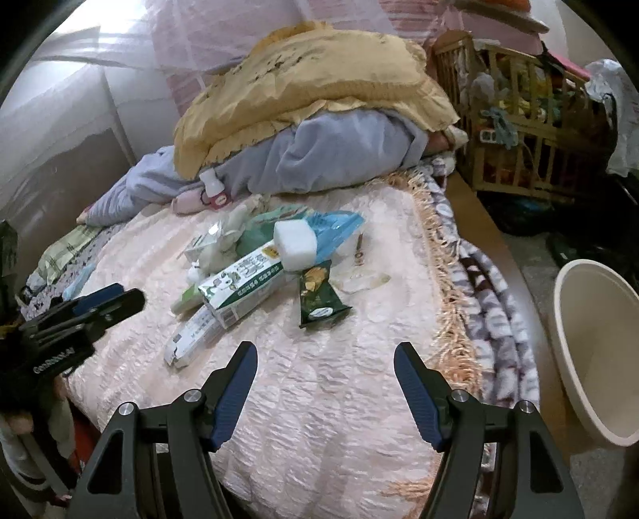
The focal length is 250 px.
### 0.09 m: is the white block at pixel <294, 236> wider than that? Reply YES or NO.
NO

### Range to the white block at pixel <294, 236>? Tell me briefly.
From the lens, the white block at pixel <294, 236> is about 10.5 in away.

